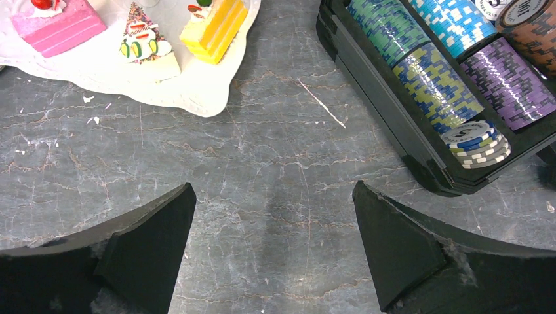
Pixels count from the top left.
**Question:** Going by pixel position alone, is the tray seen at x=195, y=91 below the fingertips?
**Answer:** No

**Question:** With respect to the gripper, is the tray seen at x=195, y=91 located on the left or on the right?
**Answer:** Left

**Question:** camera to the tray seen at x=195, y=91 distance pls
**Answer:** 27 cm

